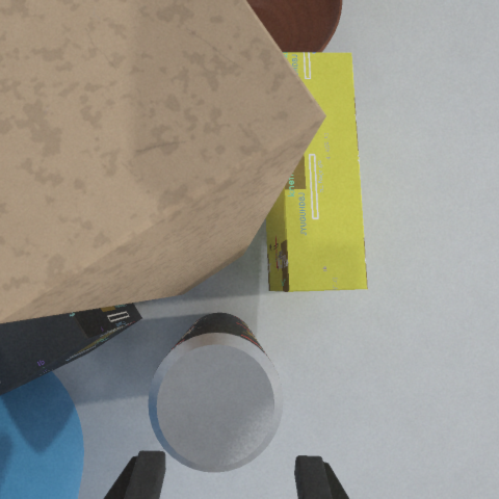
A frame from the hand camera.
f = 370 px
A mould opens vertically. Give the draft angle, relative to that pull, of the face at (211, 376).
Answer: About 90 deg.
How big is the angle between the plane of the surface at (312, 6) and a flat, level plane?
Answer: About 48 deg.
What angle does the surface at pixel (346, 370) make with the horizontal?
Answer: About 0 deg.
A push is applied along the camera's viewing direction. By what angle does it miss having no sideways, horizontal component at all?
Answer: About 7 deg.
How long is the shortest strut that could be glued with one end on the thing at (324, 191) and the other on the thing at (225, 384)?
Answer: About 3 cm.
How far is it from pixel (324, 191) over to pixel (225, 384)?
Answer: About 12 cm.
